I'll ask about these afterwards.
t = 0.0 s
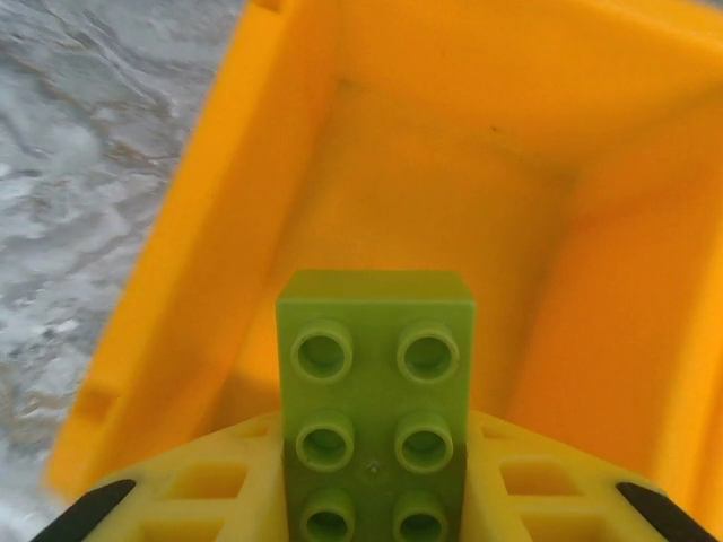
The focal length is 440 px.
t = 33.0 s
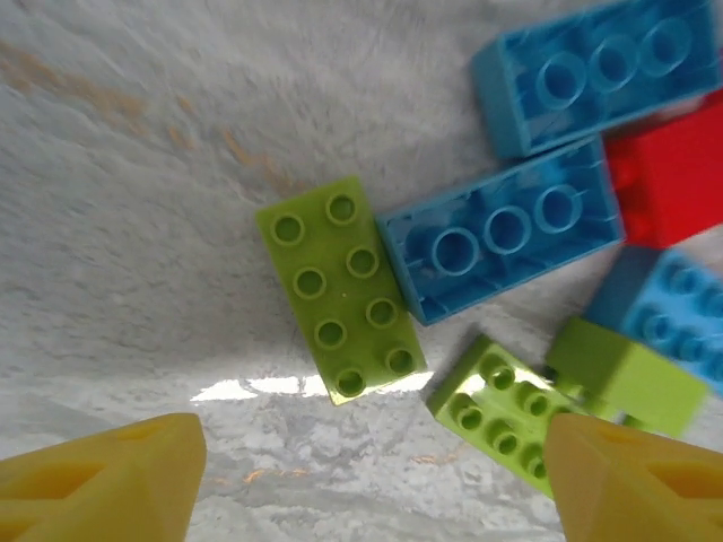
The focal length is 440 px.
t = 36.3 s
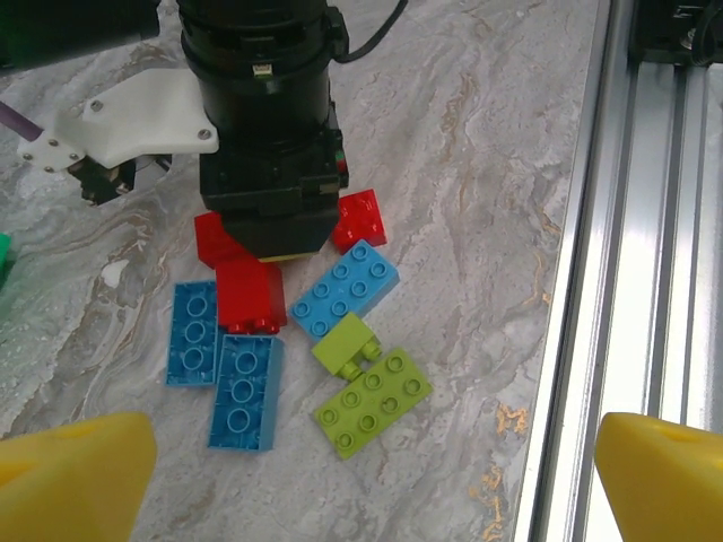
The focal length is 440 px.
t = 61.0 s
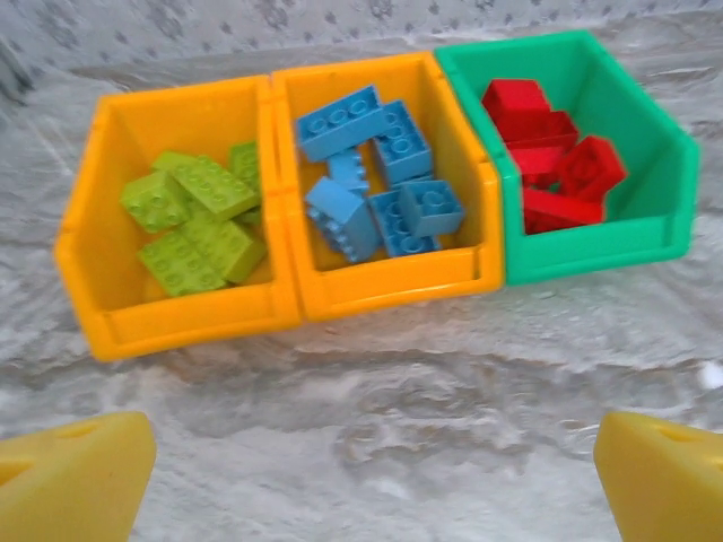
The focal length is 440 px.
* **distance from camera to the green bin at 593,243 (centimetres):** 26.5
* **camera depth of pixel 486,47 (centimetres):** 32.4
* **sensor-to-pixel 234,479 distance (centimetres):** 23.7
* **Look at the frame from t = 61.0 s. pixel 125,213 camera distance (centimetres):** 29.5
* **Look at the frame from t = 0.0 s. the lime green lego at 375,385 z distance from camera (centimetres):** 6.8
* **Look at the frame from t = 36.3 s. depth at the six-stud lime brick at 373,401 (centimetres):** 24.9
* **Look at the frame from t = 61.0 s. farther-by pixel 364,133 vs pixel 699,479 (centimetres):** 24.8
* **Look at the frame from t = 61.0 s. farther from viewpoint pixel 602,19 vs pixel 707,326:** pixel 602,19
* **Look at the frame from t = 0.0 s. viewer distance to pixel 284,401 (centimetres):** 7.0
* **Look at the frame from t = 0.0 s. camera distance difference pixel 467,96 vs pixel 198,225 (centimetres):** 6.0
